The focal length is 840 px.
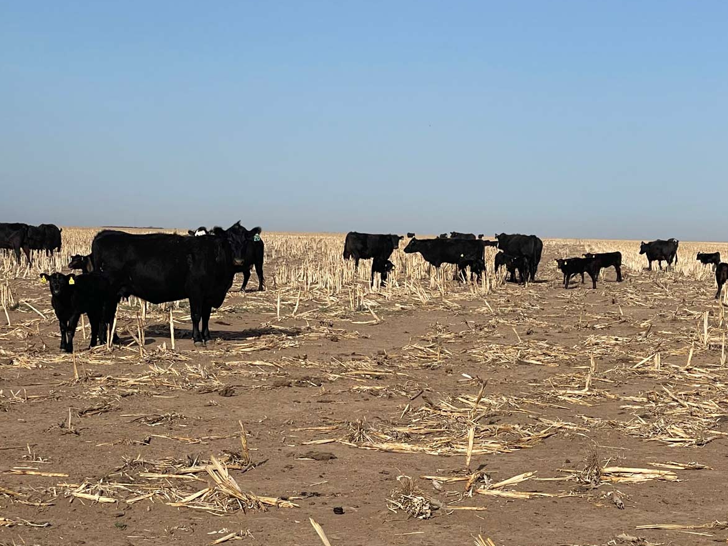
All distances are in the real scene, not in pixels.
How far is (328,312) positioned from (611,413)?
9.57 metres

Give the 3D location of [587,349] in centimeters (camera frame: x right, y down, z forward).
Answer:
(357, 122, 1341)

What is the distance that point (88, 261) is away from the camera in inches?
574

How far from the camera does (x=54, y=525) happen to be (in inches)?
208

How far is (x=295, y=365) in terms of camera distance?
1162cm

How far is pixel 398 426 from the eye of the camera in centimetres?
809

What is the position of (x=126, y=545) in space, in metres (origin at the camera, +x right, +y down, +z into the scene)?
(-1.41, 1.62, 4.97)

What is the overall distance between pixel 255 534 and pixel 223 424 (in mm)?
3099

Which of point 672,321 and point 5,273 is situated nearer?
point 672,321

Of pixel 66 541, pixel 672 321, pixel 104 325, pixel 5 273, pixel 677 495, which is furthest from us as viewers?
pixel 5 273

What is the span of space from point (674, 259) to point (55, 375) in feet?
128

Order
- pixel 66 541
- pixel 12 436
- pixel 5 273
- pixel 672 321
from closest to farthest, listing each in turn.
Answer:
pixel 66 541 < pixel 12 436 < pixel 672 321 < pixel 5 273

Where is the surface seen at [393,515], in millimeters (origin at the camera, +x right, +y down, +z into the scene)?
(192, 1593, 5513)

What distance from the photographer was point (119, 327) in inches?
590

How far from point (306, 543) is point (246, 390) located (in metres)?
4.98

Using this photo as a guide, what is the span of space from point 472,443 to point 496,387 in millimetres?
3558

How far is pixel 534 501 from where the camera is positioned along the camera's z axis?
5839 mm

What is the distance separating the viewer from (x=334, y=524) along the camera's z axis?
211 inches

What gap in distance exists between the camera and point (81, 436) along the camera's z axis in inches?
297

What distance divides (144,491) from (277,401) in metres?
3.39

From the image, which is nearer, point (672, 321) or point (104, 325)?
point (104, 325)

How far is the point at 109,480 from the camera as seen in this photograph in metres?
6.14

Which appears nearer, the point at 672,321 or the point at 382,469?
the point at 382,469
